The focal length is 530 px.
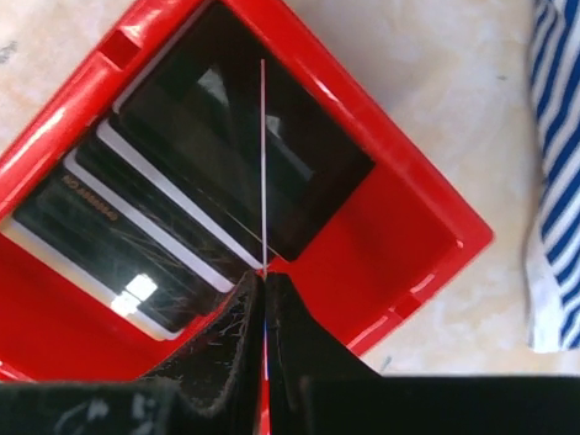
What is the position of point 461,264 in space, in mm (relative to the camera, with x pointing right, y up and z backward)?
(52, -14, -162)

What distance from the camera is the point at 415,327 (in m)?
0.27

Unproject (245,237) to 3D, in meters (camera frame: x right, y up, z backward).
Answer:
(-0.017, -0.008, -0.210)

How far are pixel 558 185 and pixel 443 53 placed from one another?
7.2 cm

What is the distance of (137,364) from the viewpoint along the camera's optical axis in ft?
0.77

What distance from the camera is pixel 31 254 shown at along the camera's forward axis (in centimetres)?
21.3

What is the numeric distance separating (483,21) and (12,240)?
20.7 cm

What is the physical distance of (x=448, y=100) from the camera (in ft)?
0.73

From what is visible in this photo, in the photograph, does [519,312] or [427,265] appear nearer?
[427,265]

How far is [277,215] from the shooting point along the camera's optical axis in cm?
20.3

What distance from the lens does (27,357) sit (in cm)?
20.2

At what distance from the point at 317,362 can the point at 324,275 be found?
0.366ft

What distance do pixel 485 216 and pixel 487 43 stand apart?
0.260ft

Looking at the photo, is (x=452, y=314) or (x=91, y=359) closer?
(x=91, y=359)

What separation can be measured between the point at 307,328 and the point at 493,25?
16.9 cm

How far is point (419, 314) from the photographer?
0.27m

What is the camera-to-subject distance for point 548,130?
21.7cm

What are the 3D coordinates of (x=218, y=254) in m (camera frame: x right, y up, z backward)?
(-0.029, -0.015, -0.217)

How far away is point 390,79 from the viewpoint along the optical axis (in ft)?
0.71

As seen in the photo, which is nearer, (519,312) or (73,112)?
(73,112)

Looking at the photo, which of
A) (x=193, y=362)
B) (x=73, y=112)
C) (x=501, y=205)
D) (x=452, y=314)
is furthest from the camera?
(x=452, y=314)

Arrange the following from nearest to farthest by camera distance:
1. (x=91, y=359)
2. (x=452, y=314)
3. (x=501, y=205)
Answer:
(x=91, y=359), (x=501, y=205), (x=452, y=314)

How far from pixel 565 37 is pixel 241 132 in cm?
12.2
